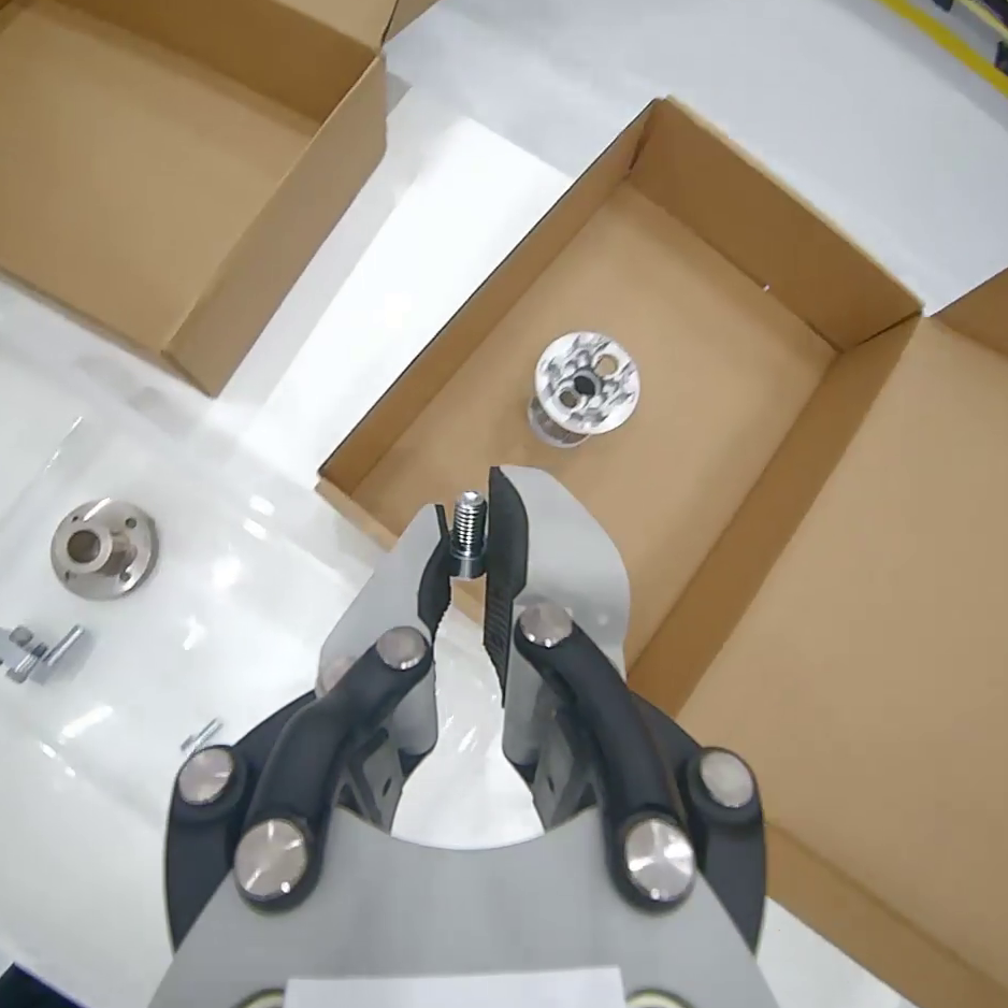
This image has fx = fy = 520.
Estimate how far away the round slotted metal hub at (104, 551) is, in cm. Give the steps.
Real size ~ 5.6 cm
Edges: (104, 499), (104, 600)
Size in pixels = 600 - 499 = 101 px
Distance = focal length * real size / size in pixels = 520 * 5.6 / 101 = 28.8 cm
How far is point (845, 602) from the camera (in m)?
0.262
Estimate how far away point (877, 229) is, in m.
1.110
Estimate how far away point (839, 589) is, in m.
0.263
